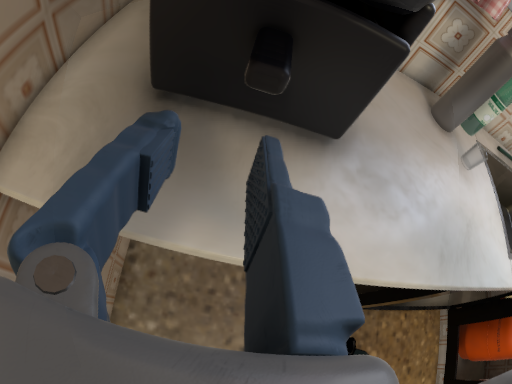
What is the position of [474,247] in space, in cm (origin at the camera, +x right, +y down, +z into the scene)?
(39.0, 9.9, 33.9)

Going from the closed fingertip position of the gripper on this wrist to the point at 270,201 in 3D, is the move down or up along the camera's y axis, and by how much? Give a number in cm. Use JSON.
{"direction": "down", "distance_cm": 2.1}

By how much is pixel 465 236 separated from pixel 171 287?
0.944 m

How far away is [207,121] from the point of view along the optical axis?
11.68 inches

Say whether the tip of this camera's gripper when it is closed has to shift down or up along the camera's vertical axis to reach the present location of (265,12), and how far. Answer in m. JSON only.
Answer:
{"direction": "up", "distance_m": 0.134}

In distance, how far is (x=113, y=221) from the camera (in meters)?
0.075

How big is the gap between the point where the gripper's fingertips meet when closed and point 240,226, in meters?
0.120

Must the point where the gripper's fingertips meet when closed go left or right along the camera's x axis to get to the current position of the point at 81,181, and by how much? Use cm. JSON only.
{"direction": "left", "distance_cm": 4.8}

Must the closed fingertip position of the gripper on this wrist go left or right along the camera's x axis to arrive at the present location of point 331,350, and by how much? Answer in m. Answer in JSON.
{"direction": "right", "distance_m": 0.017}

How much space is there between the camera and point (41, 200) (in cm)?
20.2

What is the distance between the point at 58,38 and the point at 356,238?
1.593ft

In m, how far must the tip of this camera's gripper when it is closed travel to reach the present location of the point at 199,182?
0.129

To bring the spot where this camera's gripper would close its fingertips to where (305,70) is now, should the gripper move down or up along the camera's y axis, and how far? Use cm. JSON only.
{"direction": "up", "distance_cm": 10.1}

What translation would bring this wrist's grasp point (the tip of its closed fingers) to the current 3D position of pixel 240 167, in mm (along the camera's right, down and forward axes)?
(-15, -9, 137)

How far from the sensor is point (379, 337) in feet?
3.356

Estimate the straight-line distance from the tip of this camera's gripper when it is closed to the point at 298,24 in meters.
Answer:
0.140

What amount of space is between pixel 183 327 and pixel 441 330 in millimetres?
1424

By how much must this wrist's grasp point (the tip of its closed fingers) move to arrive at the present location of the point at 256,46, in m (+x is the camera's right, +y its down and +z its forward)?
(0.002, -0.092, 0.031)

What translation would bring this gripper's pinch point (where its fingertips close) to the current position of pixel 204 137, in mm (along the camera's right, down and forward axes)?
(-57, -44, 142)

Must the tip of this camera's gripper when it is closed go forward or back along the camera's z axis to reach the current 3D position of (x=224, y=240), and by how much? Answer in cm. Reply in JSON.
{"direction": "forward", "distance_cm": 9.7}
